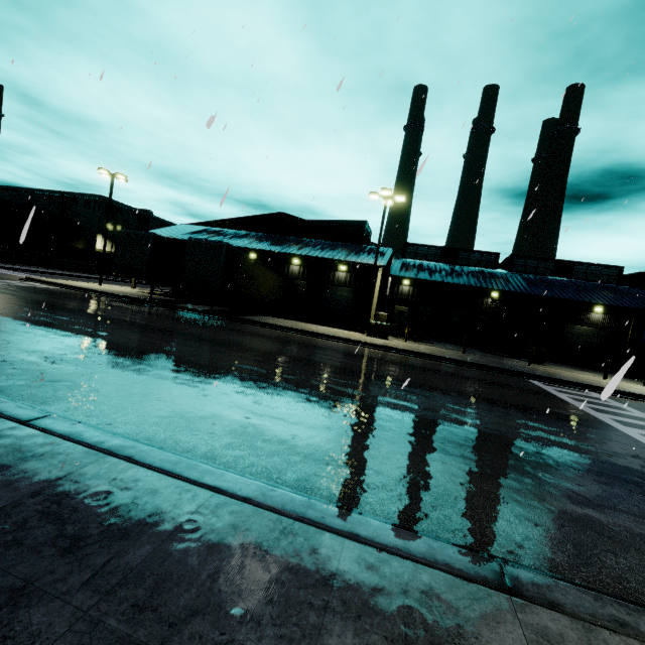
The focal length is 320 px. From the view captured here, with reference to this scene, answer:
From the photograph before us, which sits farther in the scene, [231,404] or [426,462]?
[231,404]

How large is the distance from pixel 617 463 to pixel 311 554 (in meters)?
7.06

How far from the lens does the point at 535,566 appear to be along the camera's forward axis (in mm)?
3109

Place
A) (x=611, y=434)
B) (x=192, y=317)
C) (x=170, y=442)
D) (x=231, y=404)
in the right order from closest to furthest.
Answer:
(x=170, y=442) → (x=231, y=404) → (x=611, y=434) → (x=192, y=317)

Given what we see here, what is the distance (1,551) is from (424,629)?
275cm

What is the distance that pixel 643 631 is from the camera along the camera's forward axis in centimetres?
224

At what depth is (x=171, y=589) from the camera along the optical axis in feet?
6.61

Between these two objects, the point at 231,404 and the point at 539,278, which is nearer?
the point at 231,404

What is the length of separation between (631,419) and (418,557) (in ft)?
40.3

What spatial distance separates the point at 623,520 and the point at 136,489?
5.86m

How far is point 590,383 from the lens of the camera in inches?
639

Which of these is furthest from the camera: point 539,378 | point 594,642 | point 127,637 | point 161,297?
point 161,297

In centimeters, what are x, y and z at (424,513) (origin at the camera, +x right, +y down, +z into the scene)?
(116, 217, 367)

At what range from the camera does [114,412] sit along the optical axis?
16.1 feet

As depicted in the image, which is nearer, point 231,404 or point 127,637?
point 127,637

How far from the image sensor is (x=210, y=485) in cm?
307

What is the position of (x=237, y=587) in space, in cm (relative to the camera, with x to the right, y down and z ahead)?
(-55, 172, 210)

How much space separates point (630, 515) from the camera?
4.38 metres

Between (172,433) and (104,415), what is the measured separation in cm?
114

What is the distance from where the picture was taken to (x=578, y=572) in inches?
123

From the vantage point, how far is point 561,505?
434 centimetres

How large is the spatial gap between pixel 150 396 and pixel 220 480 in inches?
131

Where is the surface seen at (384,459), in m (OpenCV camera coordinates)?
(0.93, 2.05, 4.85)
